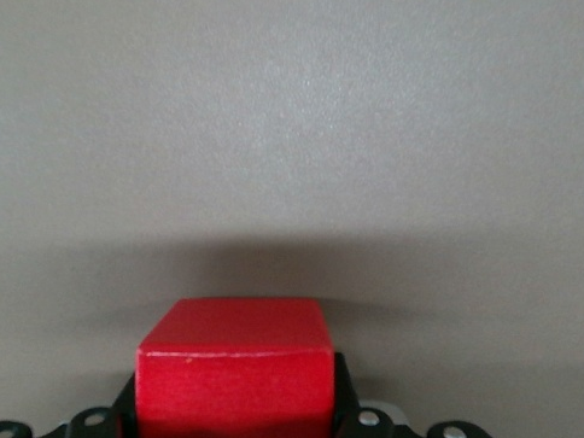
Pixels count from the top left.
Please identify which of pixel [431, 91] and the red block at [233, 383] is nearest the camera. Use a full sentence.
Of pixel [431, 91] and the red block at [233, 383], the lower depth value goes to the red block at [233, 383].
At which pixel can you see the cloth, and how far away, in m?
I don't see the cloth anywhere in the frame.
